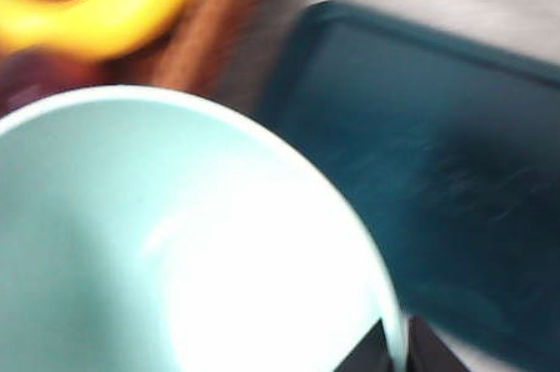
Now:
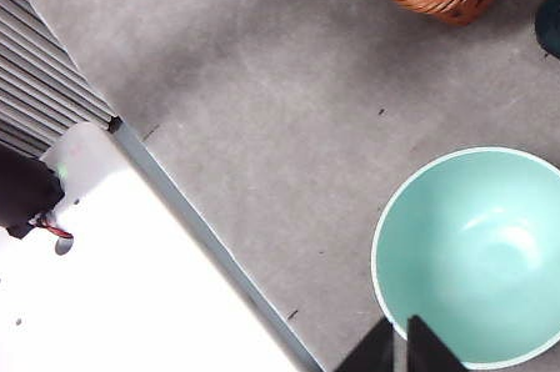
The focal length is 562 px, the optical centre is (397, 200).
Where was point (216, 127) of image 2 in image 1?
out of view
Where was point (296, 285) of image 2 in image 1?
out of view
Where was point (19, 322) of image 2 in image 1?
out of view
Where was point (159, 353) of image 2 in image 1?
out of view
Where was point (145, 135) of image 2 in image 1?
out of view
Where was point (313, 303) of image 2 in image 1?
out of view
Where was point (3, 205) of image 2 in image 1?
out of view
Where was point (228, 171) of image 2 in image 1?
out of view
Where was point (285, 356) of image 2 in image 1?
out of view
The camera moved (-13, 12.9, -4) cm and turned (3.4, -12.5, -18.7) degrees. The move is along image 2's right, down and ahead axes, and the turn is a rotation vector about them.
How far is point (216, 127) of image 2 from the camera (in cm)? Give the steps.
In image 1: out of view, so can't triangulate
Estimated depth ≈ 46.3 cm
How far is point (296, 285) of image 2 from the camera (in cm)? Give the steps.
In image 1: out of view, so can't triangulate
Estimated depth ≈ 38.6 cm
